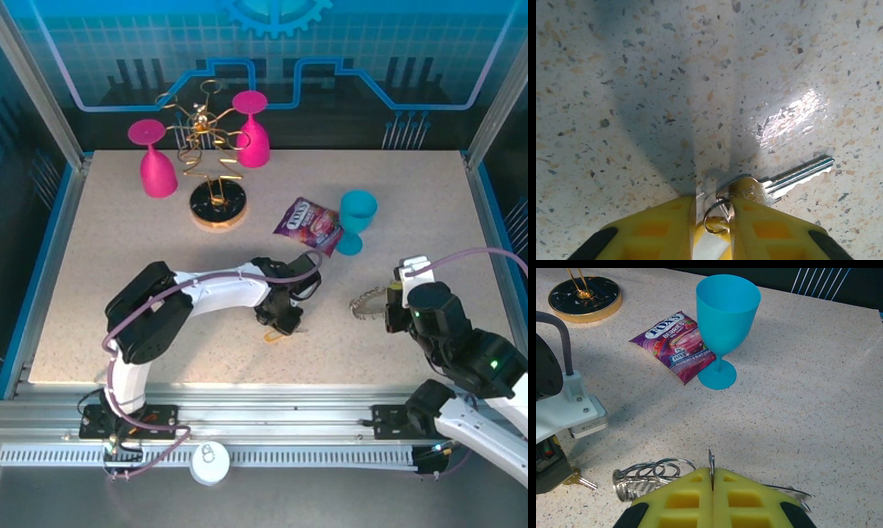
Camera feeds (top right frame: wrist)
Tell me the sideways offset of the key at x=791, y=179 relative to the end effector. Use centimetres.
Right: 3.5cm
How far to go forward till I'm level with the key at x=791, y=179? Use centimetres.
About 0.6cm
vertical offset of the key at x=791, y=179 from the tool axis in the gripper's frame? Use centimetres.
Up: 1.1cm
